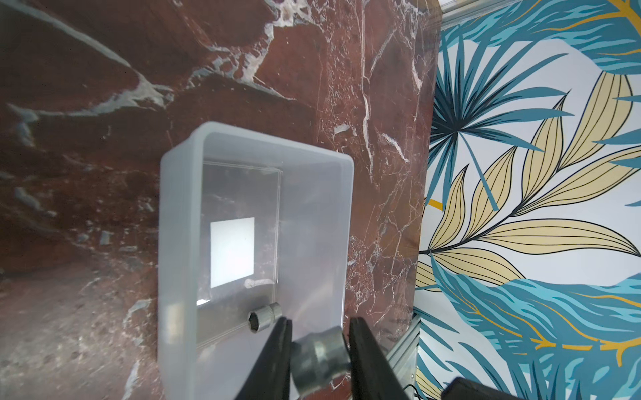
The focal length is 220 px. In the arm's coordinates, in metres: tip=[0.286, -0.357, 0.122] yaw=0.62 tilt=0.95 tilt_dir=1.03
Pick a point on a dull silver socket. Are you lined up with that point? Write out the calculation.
Dull silver socket: at (320, 356)
Going straight down, the gripper lands at: (206, 263)
Offset right in the picture ~ -0.011 m, after correcting for the viewing angle (in raw pixels, the point is right of the landing spot)
Offset up in the picture ~ 0.000 m
Picture right, in the arm's axes = (cos(yaw), sin(yaw)) = (cos(0.62), sin(0.62)) = (0.814, 0.581)
Picture up, in the arm's axes = (-sin(yaw), cos(yaw)) = (-0.581, 0.814)
Move = offset right * picture right + offset up * picture up = -0.011 * (0.814, 0.581) + 0.000 * (-0.581, 0.814) = (-0.009, -0.006) m
New position = tip + move = (0.286, -0.357) + (-0.009, -0.006) = (0.277, -0.363) m
Length of the move = sqrt((-0.009)**2 + (-0.006)**2) = 0.011 m
Lined up (within 0.02 m)? 0.011 < 0.02, so yes
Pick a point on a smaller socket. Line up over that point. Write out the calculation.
Smaller socket: at (265, 316)
Going straight down, the gripper lands at: (206, 263)
Offset right in the picture ~ 0.037 m
Offset up in the picture ~ -0.051 m
Picture right, in the arm's axes = (cos(yaw), sin(yaw)) = (cos(0.62), sin(0.62)) = (0.814, 0.581)
Picture up, in the arm's axes = (-sin(yaw), cos(yaw)) = (-0.581, 0.814)
Move = offset right * picture right + offset up * picture up = 0.037 * (0.814, 0.581) + (-0.051) * (-0.581, 0.814) = (0.060, -0.020) m
New position = tip + move = (0.286, -0.357) + (0.060, -0.020) = (0.346, -0.377) m
Length of the move = sqrt(0.060**2 + (-0.020)**2) = 0.063 m
Lined up already (within 0.02 m)? 0.063 >= 0.02, so no
